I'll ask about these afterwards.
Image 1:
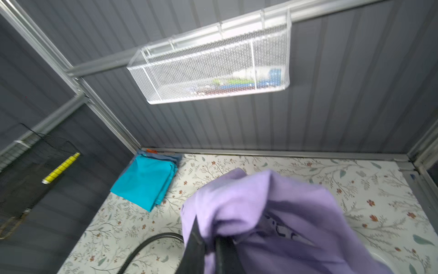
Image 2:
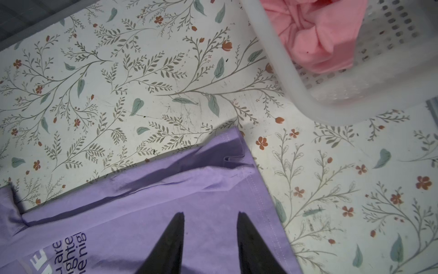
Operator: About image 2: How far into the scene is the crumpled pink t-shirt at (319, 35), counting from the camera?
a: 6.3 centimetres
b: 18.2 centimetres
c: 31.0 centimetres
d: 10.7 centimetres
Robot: b
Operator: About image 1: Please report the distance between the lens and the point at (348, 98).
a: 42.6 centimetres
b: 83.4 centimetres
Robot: a
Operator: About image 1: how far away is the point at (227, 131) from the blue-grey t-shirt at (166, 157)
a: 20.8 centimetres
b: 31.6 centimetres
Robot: b
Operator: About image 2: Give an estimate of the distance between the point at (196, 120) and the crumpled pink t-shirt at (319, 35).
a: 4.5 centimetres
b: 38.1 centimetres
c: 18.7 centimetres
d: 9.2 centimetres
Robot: c
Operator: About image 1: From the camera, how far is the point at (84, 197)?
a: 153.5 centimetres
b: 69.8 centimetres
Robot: b
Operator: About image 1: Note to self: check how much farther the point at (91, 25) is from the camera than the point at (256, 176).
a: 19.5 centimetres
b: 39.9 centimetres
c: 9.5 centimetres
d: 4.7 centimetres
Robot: b
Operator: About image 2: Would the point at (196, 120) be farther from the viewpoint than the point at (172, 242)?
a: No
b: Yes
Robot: b
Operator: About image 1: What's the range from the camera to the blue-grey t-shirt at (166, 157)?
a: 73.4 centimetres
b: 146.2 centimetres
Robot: a
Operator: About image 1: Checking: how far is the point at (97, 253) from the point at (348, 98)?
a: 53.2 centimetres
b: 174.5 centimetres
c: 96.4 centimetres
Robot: c
